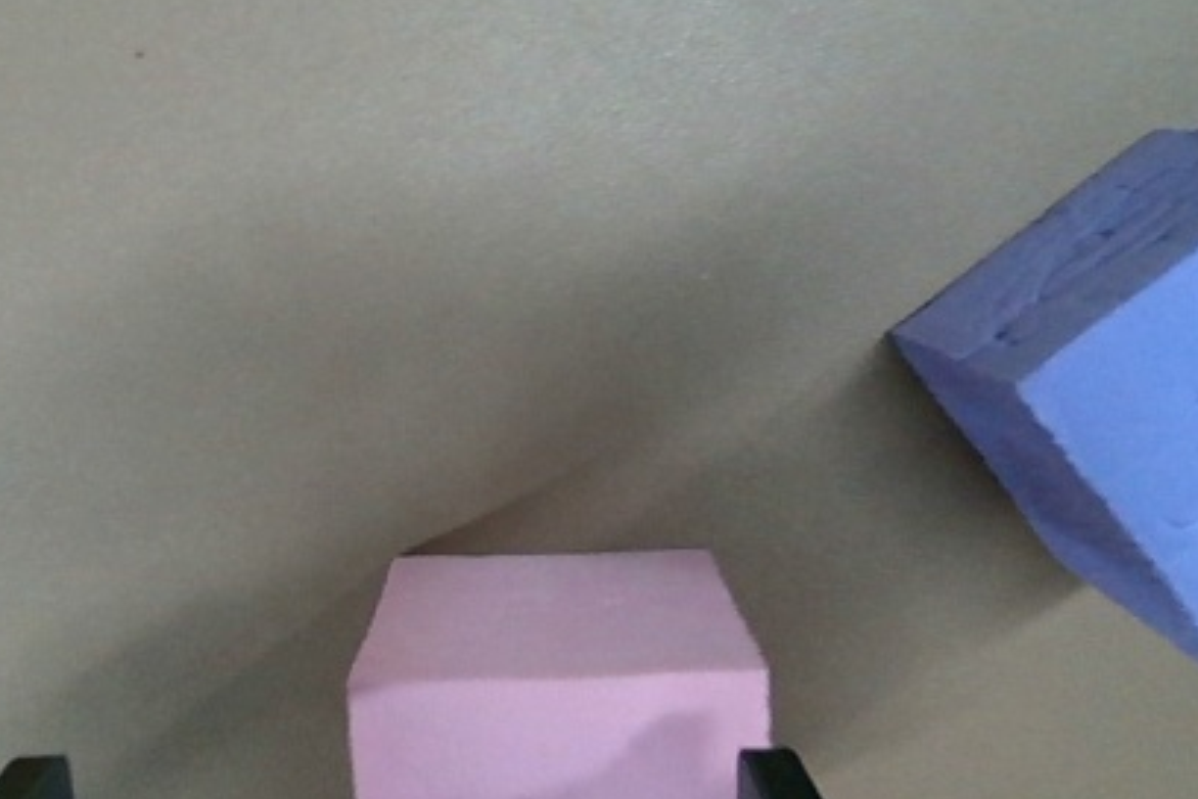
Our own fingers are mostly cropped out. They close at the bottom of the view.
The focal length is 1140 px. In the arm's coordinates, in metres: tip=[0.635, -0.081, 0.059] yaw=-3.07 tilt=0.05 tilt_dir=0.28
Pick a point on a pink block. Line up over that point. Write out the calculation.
Pink block: at (556, 712)
Where the gripper would land: (412, 741)
Error right in the image ≈ 0.021 m
Error up in the image ≈ 0.004 m
Image right, in the arm's axes = (cos(yaw), sin(yaw)) = (cos(-3.07), sin(-3.07)) = (-0.997, -0.072)
Image up, in the arm's axes = (-sin(yaw), cos(yaw)) = (0.072, -0.997)
Move = error right * image right + error up * image up = 0.021 * (-0.997, -0.072) + 0.004 * (0.072, -0.997) = (-0.021, -0.005) m
Goal = tip + move = (0.635, -0.081) + (-0.021, -0.005) = (0.614, -0.086) m
Distance to move = sqrt((-0.021)^2 + (-0.005)^2) = 0.022 m
Already lined up (within 0.02 m)? 0.022 >= 0.02, so no
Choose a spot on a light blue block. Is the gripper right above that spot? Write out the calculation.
Light blue block: at (1175, 362)
Where the gripper would land: (412, 741)
Error right in the image ≈ 0.107 m
Error up in the image ≈ 0.057 m
Image right, in the arm's axes = (cos(yaw), sin(yaw)) = (cos(-3.07), sin(-3.07)) = (-0.997, -0.072)
Image up, in the arm's axes = (-sin(yaw), cos(yaw)) = (0.072, -0.997)
Move = error right * image right + error up * image up = 0.107 * (-0.997, -0.072) + 0.057 * (0.072, -0.997) = (-0.103, -0.065) m
Goal = tip + move = (0.635, -0.081) + (-0.103, -0.065) = (0.532, -0.146) m
Distance to move = sqrt((-0.103)^2 + (-0.065)^2) = 0.122 m
Lined up (within 0.02 m)? 0.122 >= 0.02, so no
